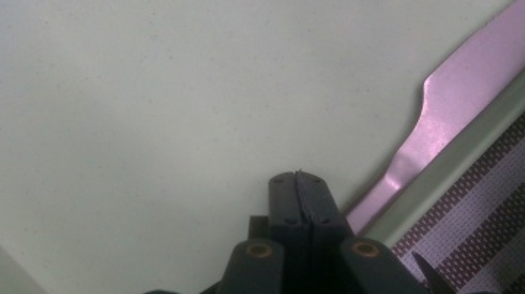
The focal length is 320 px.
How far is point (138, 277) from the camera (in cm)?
11.7
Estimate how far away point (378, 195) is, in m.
0.107
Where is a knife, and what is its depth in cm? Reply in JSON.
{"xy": [495, 54], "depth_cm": 10.8}
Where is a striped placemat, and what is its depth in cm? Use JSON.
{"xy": [474, 236], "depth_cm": 11.2}
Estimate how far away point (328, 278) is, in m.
0.075
